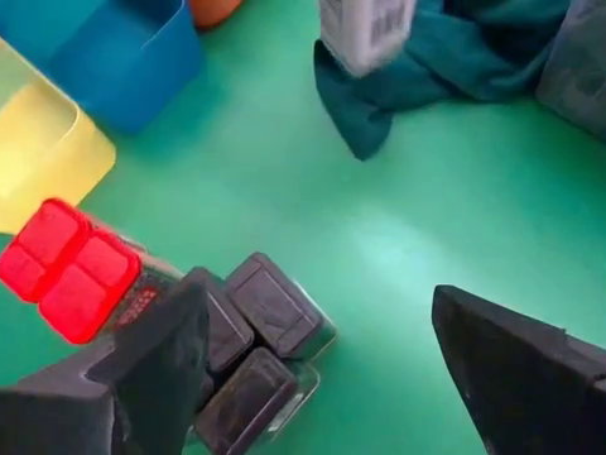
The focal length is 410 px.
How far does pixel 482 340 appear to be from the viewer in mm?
86

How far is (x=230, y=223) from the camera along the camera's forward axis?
0.338 metres

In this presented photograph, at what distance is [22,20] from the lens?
0.409m

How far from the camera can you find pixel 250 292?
231 millimetres

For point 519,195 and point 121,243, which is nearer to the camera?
point 121,243

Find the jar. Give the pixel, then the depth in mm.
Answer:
(366, 30), 225 mm

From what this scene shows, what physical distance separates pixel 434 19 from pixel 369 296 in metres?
0.211

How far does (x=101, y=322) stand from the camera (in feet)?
0.804

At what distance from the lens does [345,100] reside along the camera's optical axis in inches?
13.25

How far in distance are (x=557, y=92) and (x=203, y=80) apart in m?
0.296

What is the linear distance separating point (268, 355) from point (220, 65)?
0.293 metres

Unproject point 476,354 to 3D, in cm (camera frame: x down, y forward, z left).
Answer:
(2.7, 8.9, -3.7)

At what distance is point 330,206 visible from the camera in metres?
0.327

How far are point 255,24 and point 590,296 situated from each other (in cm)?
36.2

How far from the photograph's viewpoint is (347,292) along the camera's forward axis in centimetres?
30.3

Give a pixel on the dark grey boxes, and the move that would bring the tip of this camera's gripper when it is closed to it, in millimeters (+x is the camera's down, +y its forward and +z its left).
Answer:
(278, 307), offset (25, 116, 19)

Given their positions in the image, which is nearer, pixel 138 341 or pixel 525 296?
pixel 138 341

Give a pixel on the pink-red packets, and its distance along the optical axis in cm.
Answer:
(66, 268), 25.6 cm

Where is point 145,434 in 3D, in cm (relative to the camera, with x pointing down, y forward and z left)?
(3.6, 6.9, 2.7)

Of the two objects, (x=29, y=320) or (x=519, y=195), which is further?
(x=29, y=320)
